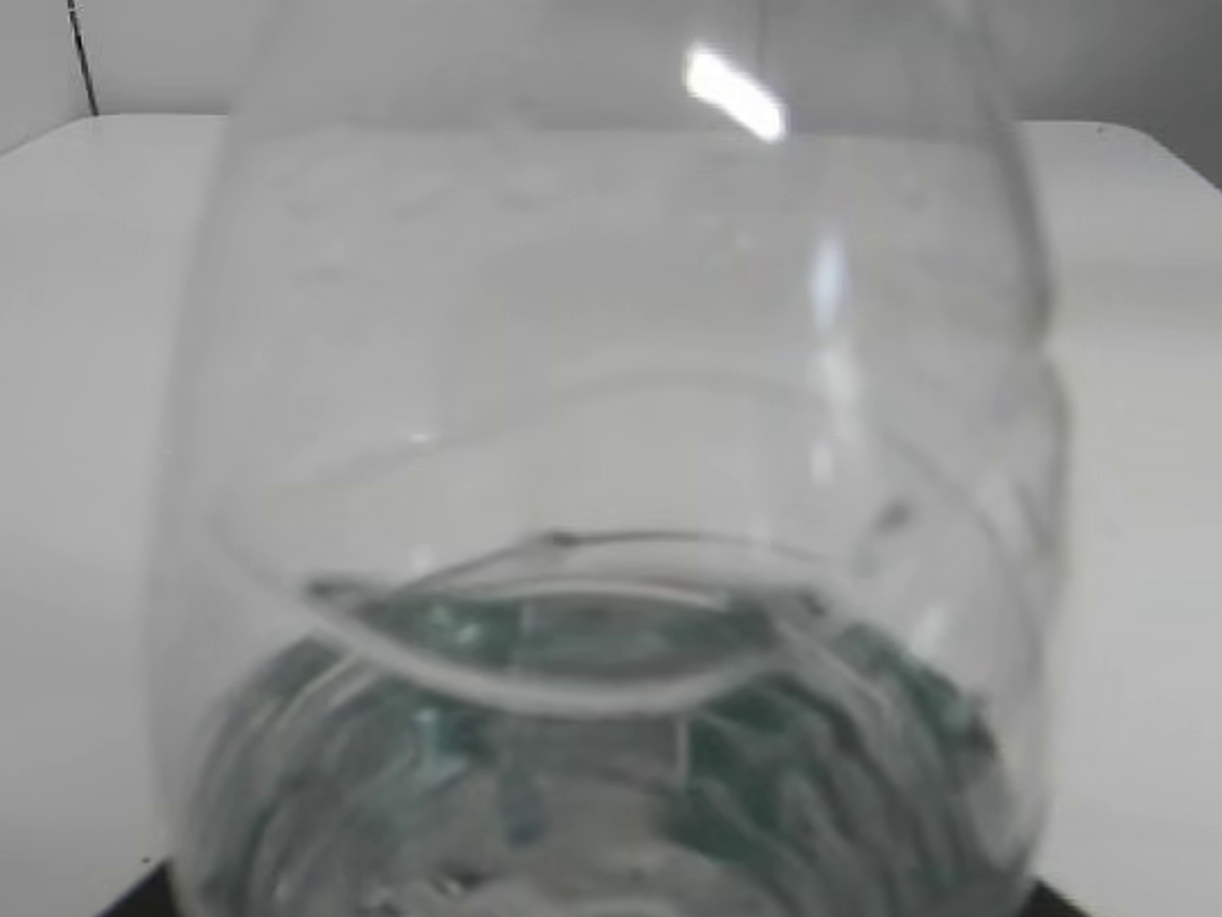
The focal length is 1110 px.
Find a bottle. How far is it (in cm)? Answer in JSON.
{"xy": [606, 563], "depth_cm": 25.9}
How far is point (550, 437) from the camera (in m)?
0.30
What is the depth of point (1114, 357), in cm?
35.3
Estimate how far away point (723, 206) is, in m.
0.42
